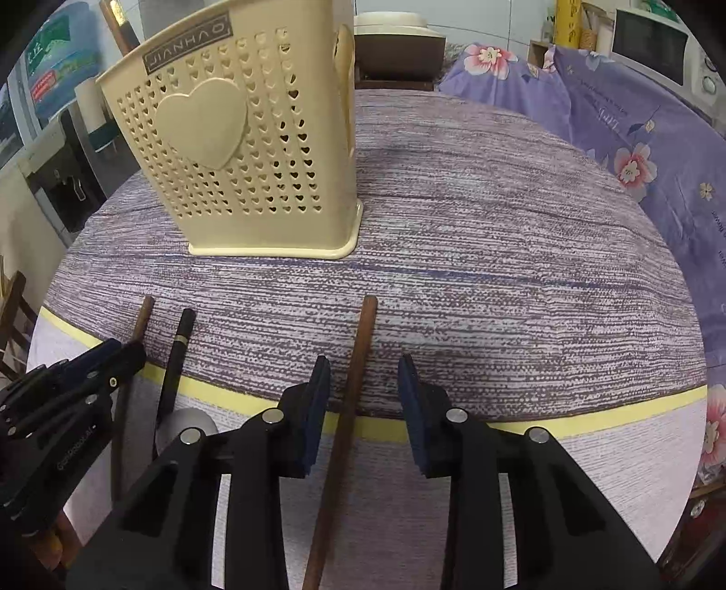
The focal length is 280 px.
In terms of distance to the camera, which is greater: point 404,511 or point 221,339?
point 221,339
Camera-to-point 164,375 range? In millimeters, please. Number only.
124
distance camera point 556,296
In millimeters, please. Number only.
143
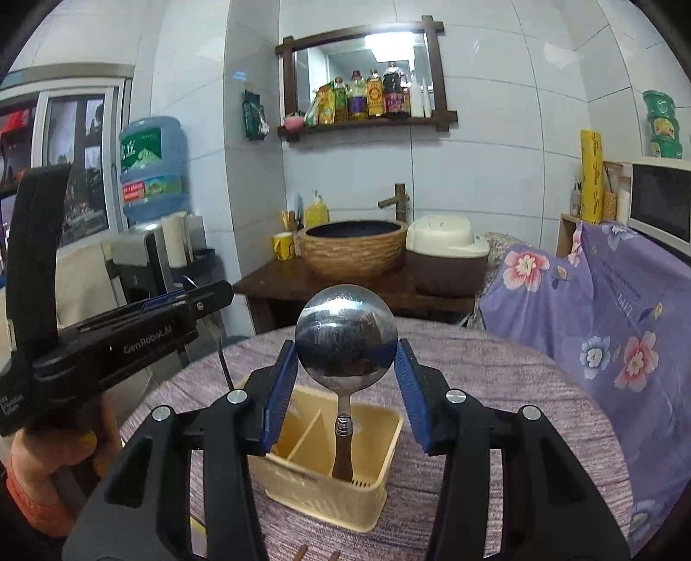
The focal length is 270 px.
In terms of distance to the camera, which is greater: point 337,94 or point 167,277?
point 337,94
Camera-to-point 562,275 range? In millimeters, please. Number only.
553
distance camera point 326,501
In millimeters, please. Number only.
155
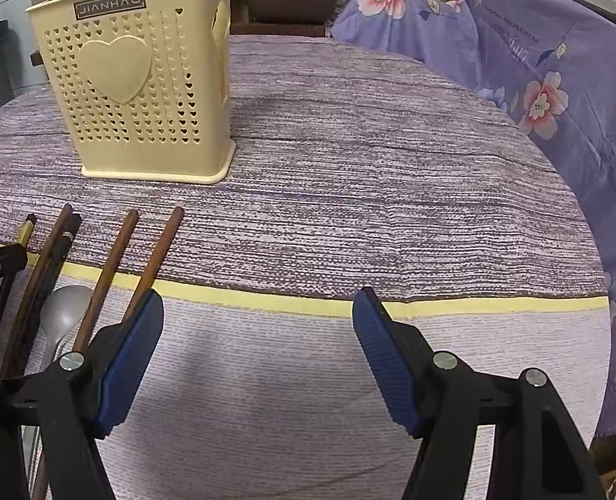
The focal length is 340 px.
In terms of distance to the camera, which is greater: point 119,189 or point 237,365?
point 119,189
Camera-to-point 337,68 range? In millimeters, please. Number only.
422
distance camera point 160,429
In millimeters, please. Number only.
132
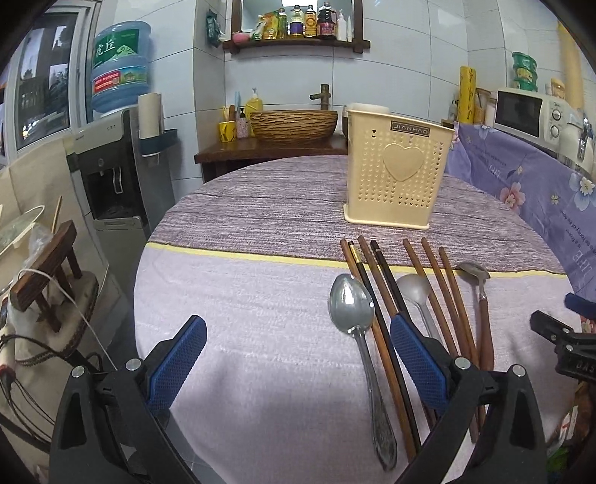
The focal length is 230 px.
In terms of distance to the camera, which is greater: point 492,260 or point 163,81?
point 163,81
Camera-to-point 410,225 range? In millimeters, please. Number only.
307
distance camera point 235,224
In millimeters, please. Number only.
315
